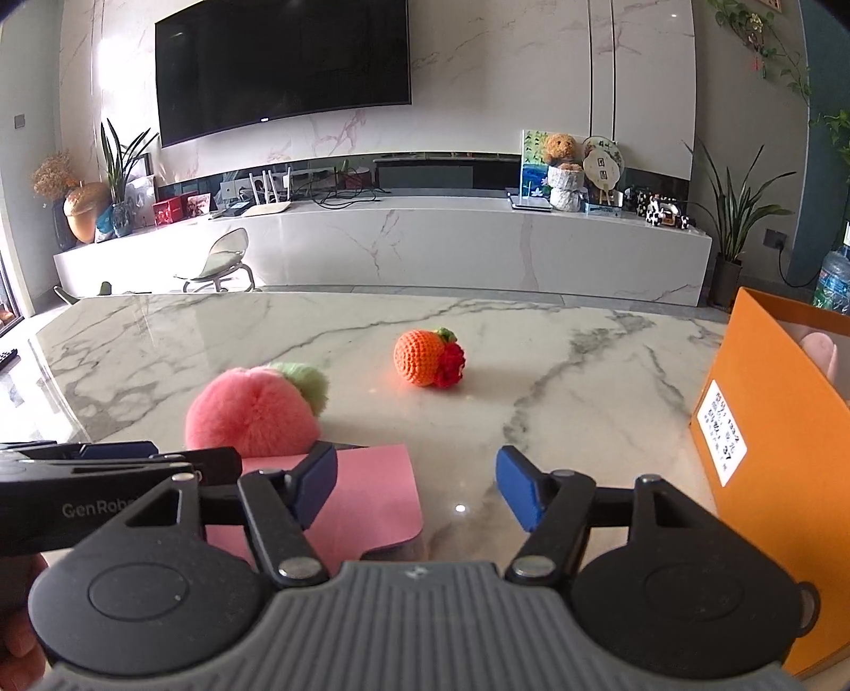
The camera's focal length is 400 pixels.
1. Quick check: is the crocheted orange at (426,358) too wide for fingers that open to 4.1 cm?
Yes
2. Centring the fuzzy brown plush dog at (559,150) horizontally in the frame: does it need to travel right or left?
Left
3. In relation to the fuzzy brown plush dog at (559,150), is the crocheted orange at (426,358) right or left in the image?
Left
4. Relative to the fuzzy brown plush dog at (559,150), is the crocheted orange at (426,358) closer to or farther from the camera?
Closer
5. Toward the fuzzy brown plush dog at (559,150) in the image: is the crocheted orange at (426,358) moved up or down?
Up
